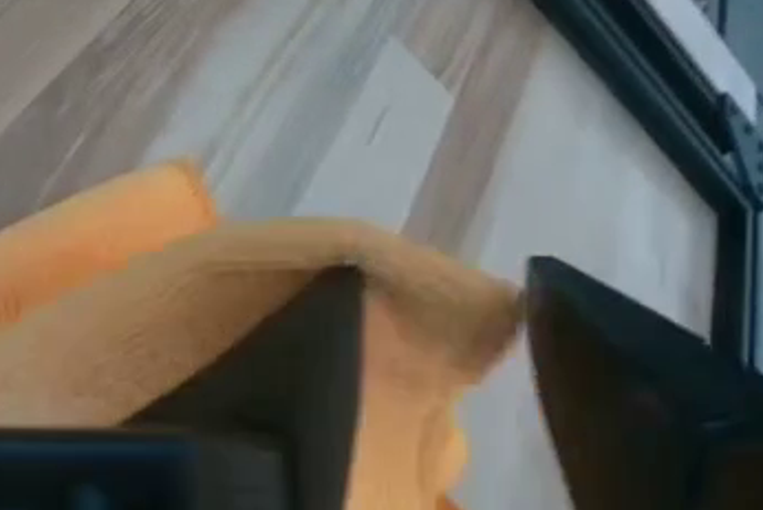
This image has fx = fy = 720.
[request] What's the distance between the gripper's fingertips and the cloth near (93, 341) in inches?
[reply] 2.2
